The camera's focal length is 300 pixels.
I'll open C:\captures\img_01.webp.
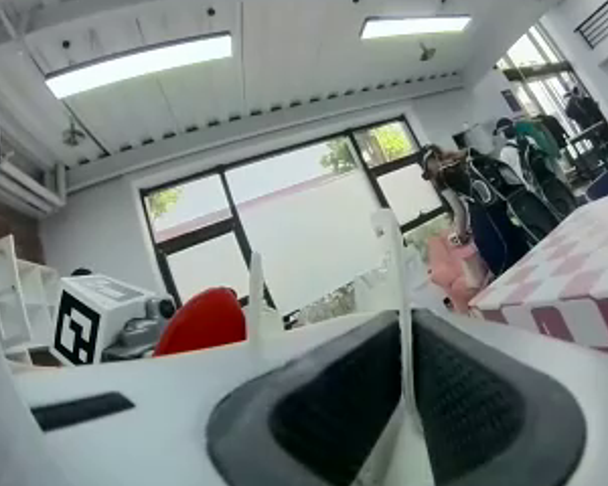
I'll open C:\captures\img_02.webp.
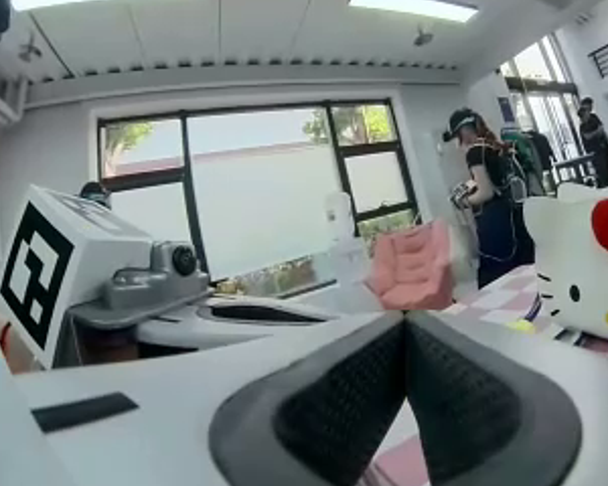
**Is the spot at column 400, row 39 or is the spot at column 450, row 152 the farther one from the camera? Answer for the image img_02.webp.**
I think the spot at column 450, row 152.

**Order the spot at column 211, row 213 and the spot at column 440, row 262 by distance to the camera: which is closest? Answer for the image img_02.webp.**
The spot at column 440, row 262, I think.

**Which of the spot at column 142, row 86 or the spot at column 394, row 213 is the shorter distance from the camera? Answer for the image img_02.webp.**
The spot at column 142, row 86 is closest.

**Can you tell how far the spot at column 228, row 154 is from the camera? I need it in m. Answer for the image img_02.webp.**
Somewhere near 3.50 m.

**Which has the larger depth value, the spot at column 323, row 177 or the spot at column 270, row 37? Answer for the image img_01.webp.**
The spot at column 323, row 177 is further.

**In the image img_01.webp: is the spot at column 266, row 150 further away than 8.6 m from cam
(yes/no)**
No

